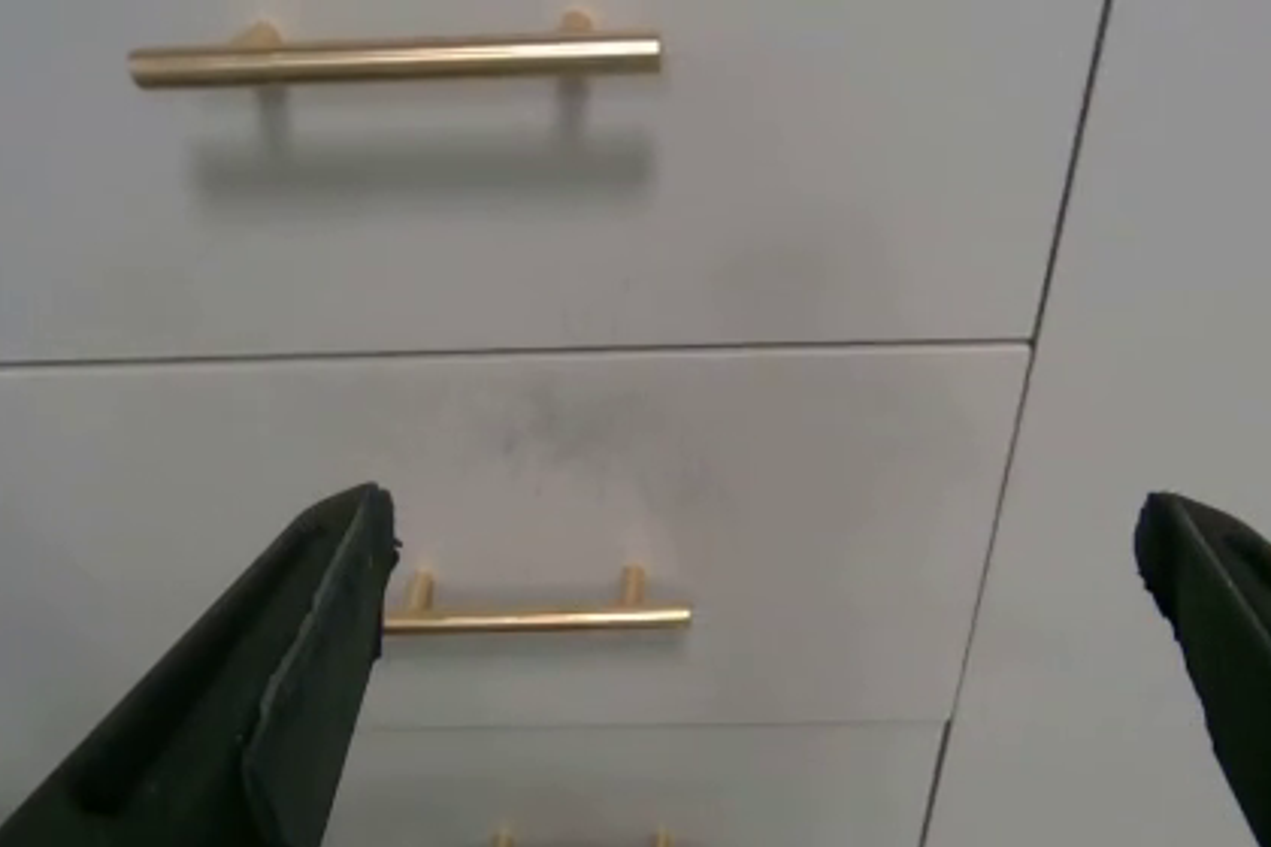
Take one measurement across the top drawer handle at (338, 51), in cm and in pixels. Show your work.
True size ≈ 13.7 cm
Opposite edges: (128, 58), (660, 42)
Apparent size = √((660 − 128)² + (58 − 42)²) = 532 px
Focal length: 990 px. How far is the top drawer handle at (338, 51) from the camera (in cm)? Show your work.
Depth = focal length × true size ÷ apparent size = 990 × 13.7 ÷ 532 = 25.5 cm
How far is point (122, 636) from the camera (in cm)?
44.7
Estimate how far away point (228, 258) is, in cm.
31.2
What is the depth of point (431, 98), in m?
0.28
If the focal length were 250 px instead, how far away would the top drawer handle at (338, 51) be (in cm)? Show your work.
Depth = focal length × true size ÷ apparent size = 250 × 13.7 ÷ 532 = 6.4 cm
